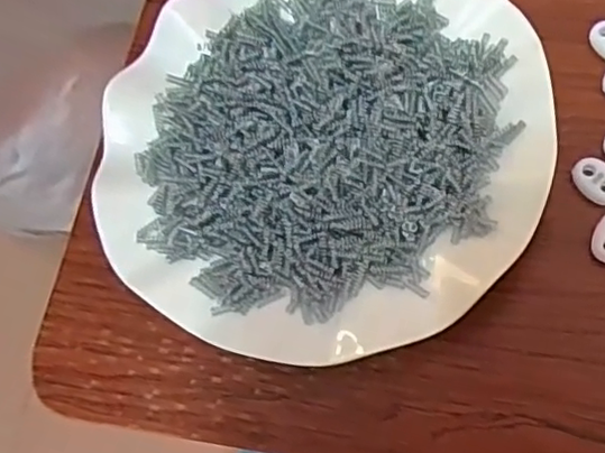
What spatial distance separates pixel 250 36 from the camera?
1.056ft

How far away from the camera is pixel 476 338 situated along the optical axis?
0.865ft

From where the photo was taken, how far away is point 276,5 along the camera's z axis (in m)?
0.33

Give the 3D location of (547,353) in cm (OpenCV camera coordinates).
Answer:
(9.7, 5.0, 25.5)

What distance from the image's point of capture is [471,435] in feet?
0.83

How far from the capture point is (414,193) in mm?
275

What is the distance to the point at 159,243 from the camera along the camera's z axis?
11.61 inches

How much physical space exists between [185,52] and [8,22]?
25.2 centimetres

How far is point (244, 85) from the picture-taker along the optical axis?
0.31 m

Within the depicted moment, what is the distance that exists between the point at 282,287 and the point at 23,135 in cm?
45.6

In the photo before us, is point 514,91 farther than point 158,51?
No

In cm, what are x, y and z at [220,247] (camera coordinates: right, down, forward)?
(-3.1, 0.9, 29.1)

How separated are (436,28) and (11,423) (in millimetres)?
862

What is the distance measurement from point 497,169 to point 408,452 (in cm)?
11.9

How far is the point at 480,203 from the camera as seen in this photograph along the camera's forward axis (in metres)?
0.27

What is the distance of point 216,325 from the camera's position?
0.907 ft

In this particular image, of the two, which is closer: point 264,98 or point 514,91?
point 514,91

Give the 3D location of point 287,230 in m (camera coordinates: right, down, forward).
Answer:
(-0.004, 0.002, 0.286)

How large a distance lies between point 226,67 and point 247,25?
0.02 meters

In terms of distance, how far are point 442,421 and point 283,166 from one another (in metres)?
0.12
